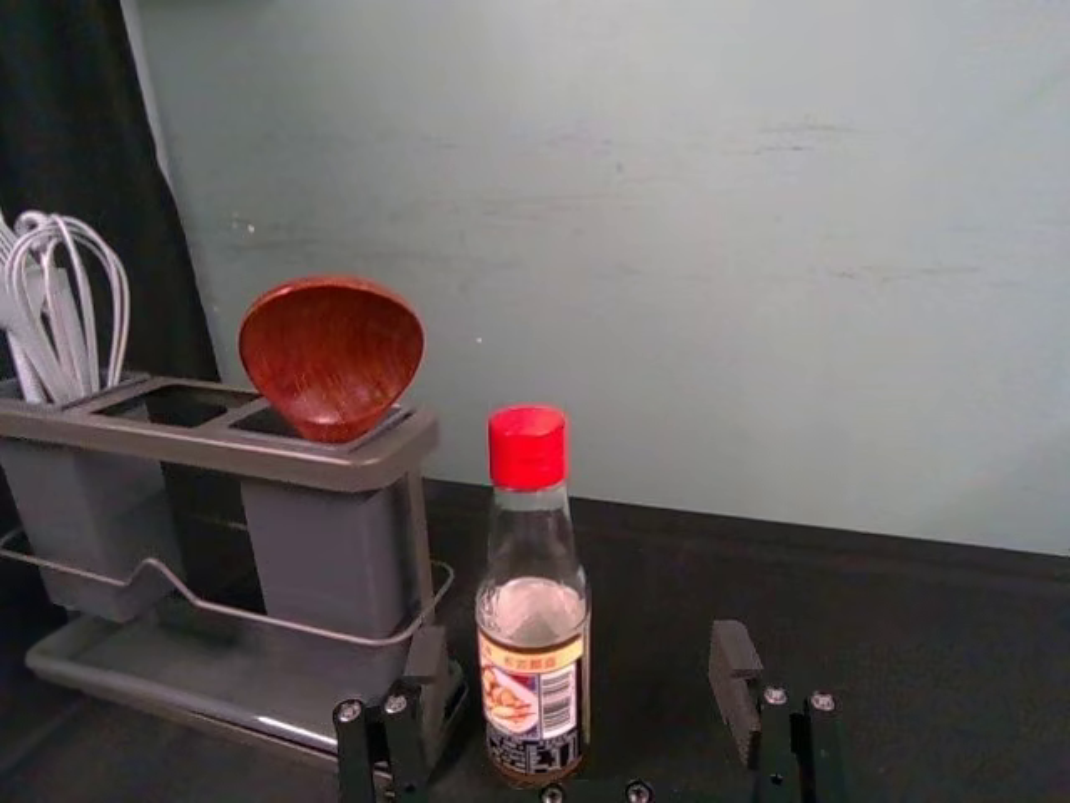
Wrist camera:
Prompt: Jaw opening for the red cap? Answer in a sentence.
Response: The width of the red cap is 1.1 in.

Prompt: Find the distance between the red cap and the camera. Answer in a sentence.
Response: Measured from the camera, the red cap is 9.0 in away.

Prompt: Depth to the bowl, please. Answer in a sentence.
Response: The bowl sits 8.8 in from the camera.

